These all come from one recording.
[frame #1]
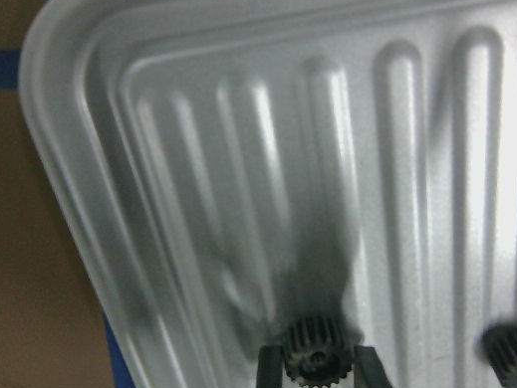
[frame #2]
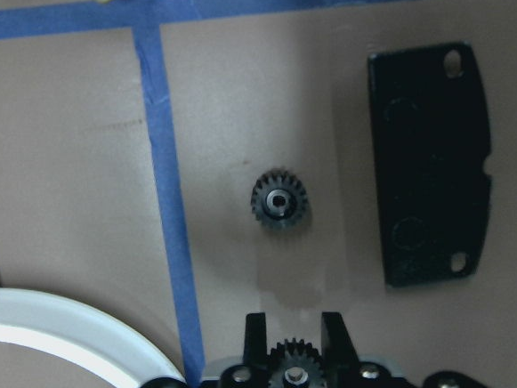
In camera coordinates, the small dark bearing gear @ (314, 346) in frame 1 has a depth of 13.8 cm.
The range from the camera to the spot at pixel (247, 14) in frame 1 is 11.2 cm.
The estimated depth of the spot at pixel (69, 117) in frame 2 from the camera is 15.8 cm.
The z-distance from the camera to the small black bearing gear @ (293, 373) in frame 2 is 15.3 cm.
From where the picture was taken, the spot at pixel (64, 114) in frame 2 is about 15.8 cm away.
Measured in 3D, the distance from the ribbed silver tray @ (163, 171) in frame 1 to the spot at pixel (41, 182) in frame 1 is 3.5 cm.
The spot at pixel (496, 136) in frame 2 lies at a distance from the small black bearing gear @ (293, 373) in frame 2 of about 11.8 cm.
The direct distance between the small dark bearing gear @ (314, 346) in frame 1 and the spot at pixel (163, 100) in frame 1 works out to 8.3 cm.
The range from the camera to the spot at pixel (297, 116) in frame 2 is 15.6 cm.
